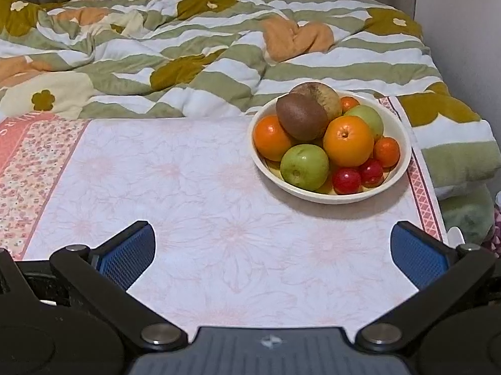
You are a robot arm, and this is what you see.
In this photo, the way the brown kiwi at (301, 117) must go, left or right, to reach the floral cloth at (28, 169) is left.
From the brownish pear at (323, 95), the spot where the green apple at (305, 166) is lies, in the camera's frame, 29 mm left, 83 mm down and 66 mm back.
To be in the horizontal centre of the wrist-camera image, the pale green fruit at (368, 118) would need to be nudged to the left.
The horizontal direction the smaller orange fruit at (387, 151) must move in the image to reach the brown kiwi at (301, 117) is left.
